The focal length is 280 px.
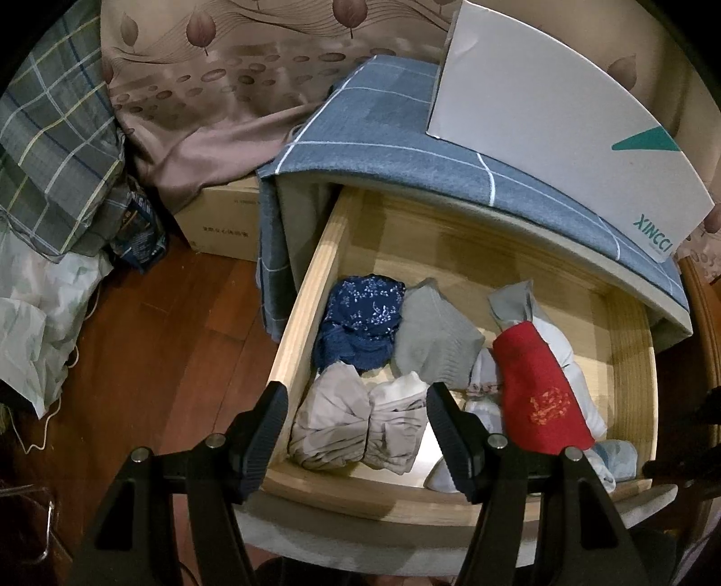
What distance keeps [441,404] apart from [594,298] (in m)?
0.385

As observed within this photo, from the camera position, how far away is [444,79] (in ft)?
0.419

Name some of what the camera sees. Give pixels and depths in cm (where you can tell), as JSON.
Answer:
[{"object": "blue checked cloth", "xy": [405, 144], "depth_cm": 15.6}, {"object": "beige roll", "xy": [355, 419], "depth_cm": 17.4}, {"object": "curtain", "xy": [203, 90]}, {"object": "cardboard box", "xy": [221, 221], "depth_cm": 51.3}, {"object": "wooden floor", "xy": [157, 360], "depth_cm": 51.6}, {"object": "open wooden drawer", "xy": [311, 288], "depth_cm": 18.4}]

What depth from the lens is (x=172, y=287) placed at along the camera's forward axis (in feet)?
1.967

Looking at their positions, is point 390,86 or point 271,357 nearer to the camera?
point 390,86

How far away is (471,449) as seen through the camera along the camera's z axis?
6.7 centimetres

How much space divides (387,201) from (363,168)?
15.9cm

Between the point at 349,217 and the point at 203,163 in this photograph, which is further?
the point at 203,163

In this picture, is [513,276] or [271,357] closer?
[513,276]

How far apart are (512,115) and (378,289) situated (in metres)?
0.170

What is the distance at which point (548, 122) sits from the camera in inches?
4.85

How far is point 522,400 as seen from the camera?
170 millimetres

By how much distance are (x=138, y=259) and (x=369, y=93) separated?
0.717 m

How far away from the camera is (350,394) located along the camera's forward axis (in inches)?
7.13

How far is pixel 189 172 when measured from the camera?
42.7 cm

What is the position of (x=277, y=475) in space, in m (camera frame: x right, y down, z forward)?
(-0.044, 0.093, 0.131)

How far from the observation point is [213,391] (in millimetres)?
505

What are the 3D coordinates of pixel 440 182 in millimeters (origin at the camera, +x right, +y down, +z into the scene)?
(48, -71, 139)
